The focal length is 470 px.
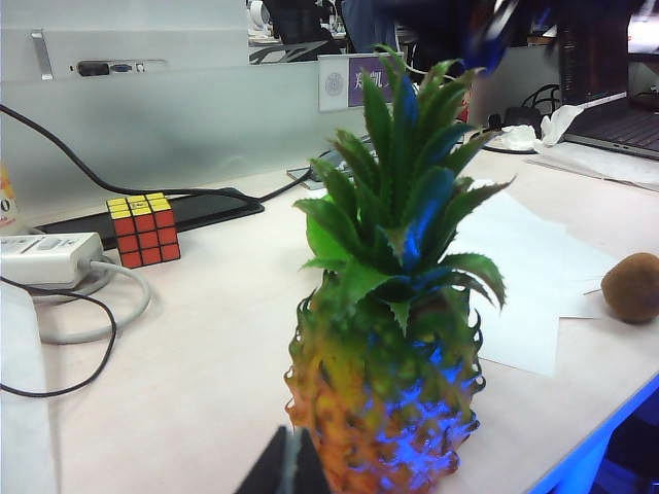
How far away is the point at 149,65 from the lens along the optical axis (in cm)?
73.8

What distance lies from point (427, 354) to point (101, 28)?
0.727 metres

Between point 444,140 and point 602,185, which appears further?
point 602,185

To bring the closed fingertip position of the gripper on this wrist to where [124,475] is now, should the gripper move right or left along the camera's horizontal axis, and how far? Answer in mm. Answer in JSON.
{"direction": "left", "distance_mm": 114}

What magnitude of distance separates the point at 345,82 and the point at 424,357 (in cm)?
66.4

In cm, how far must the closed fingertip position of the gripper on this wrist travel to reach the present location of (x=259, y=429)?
22.3

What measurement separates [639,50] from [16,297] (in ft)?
4.313

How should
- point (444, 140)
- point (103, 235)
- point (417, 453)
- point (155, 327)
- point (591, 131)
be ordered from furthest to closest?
point (591, 131) → point (103, 235) → point (155, 327) → point (417, 453) → point (444, 140)

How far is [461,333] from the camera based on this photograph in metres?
0.217

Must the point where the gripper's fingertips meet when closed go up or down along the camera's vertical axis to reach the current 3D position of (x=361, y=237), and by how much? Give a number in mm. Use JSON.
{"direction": "up", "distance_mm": 43}

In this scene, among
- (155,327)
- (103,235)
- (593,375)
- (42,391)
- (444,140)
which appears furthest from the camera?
(103,235)

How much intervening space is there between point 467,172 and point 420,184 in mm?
622

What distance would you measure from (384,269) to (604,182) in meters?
0.660

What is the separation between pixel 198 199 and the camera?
636mm

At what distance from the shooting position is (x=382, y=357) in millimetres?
201

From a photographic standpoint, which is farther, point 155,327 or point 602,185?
point 602,185

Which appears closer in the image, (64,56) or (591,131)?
(64,56)

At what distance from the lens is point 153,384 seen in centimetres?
33.5

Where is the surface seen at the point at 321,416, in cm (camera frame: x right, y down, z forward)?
(-0.8, 7.9, 21.9)

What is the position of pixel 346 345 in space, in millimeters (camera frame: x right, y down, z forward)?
(4, 43, 206)

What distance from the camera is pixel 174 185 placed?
0.696 meters

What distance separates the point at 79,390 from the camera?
32.9 cm

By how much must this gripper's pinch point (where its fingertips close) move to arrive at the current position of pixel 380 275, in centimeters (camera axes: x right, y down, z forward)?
(2.7, -2.7, 9.7)

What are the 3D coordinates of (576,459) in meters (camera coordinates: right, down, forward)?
(0.145, 0.129, 0.286)

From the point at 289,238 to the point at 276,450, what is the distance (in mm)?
464

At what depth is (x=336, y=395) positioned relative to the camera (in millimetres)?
211

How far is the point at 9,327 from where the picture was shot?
0.342m
